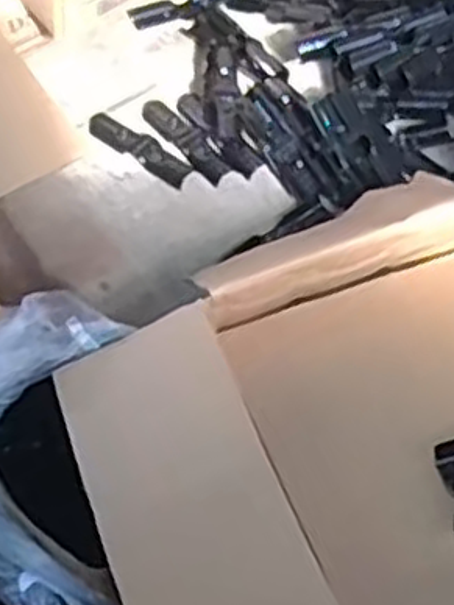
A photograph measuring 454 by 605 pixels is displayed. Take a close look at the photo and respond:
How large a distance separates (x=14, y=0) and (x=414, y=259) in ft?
1.68

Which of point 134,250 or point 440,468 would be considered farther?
point 134,250

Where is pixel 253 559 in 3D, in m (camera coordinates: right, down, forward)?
(0.018, 0.179, 0.677)

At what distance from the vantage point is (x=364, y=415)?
0.76 meters

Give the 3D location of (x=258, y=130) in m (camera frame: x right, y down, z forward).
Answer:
(0.033, -0.180, 1.027)

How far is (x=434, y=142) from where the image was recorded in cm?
103.2

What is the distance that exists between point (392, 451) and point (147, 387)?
0.20 metres

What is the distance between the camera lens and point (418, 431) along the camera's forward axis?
0.76 m

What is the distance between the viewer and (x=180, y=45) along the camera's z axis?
3.722 ft

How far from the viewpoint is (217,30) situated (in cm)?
113.8

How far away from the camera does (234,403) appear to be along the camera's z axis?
72.8 cm

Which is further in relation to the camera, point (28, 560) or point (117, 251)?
point (117, 251)

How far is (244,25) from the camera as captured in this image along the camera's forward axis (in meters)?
1.13

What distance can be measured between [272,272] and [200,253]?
166mm

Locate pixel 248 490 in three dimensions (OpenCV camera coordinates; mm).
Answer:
(16, 134, 694)

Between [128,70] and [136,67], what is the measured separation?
0.01 meters

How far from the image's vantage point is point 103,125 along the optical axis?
3.497ft

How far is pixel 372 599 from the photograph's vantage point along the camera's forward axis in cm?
70.2

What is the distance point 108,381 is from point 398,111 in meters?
0.49

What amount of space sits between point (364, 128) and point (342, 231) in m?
0.17
